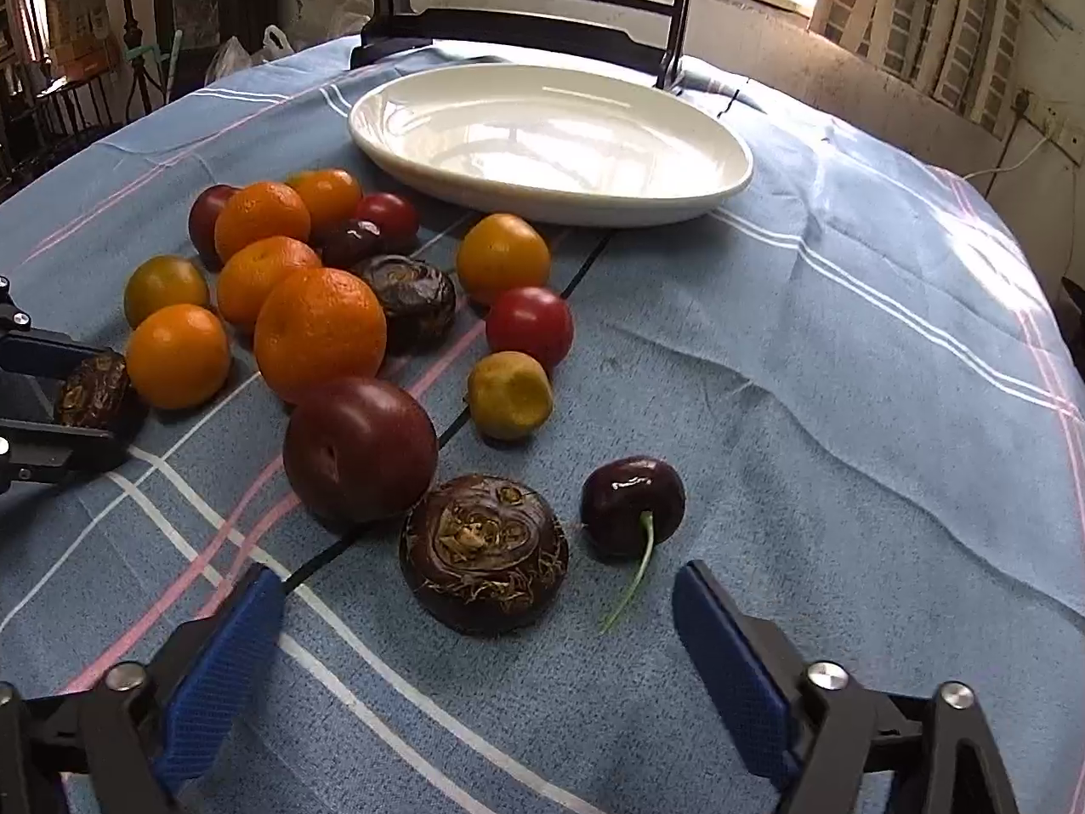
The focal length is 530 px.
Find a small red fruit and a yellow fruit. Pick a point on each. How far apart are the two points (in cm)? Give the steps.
Small red fruit: pixel (530, 319), depth ≈ 17.1 cm
Yellow fruit: pixel (507, 388), depth ≈ 15.4 cm
Gap in the image plane ≈ 2.6 cm
Depth gap = 17.1 - 15.4 = 1.7 cm
Total distance = √(gap in the image plane² + depth gap²) = √(2.6² + 1.7²) = 3.1 cm
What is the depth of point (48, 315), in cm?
20.4
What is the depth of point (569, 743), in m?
0.108
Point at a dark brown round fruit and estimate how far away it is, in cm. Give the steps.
Location: (483, 542)
Opposite edges: (411, 591), (556, 519)
Size in pixels = √((556 - 411)² + (591 - 519)²) = 162 px
True size ≈ 4.0 cm
Distance from the camera = focal length · true size / size in pixels = 530 · 4.0 / 162 = 13.1 cm
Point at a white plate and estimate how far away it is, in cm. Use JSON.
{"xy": [568, 146], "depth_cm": 30.9}
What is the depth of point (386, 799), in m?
0.096
